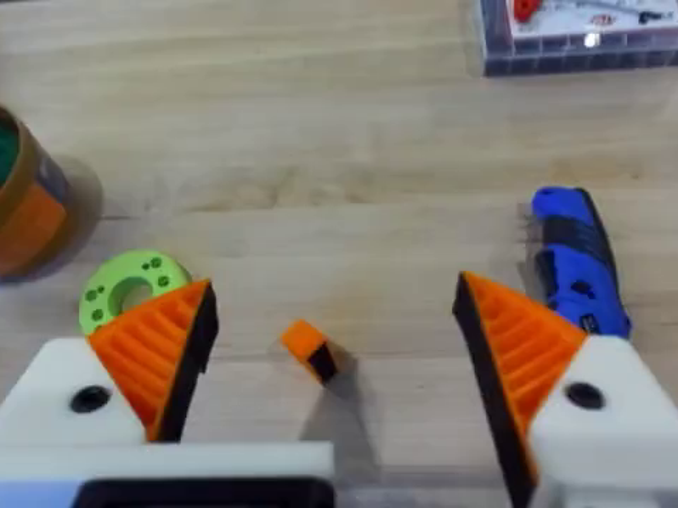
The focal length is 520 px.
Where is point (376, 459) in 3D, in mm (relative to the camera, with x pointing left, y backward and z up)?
(-26, -367, -145)

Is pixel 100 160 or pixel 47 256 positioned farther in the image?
pixel 100 160

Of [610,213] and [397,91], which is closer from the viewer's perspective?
[610,213]

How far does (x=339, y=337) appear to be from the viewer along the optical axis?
406 millimetres

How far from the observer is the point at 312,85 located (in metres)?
0.518

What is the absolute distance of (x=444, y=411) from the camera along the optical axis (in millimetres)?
376

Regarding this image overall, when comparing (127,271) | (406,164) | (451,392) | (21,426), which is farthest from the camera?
(406,164)

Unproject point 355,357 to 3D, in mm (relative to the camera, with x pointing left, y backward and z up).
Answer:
(-12, -398, -80)

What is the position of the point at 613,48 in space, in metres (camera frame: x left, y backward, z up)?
(-0.244, -0.461, 0.183)

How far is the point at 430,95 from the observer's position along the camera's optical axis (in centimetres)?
49.7

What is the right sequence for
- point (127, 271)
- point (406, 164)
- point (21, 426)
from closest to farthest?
point (21, 426), point (127, 271), point (406, 164)

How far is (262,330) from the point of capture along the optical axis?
41.4 cm

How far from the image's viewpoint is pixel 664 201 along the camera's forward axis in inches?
16.83

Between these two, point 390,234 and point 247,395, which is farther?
point 390,234

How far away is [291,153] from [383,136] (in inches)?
3.45

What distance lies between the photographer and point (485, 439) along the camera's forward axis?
365 millimetres

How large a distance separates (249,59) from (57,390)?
0.487 m

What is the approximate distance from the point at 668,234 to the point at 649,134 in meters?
0.098

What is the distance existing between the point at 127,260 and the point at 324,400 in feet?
0.658

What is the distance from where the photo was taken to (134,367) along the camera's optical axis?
131 mm

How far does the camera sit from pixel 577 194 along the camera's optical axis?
399 millimetres

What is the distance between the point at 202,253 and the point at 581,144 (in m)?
0.346

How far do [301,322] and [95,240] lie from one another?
23.6 centimetres
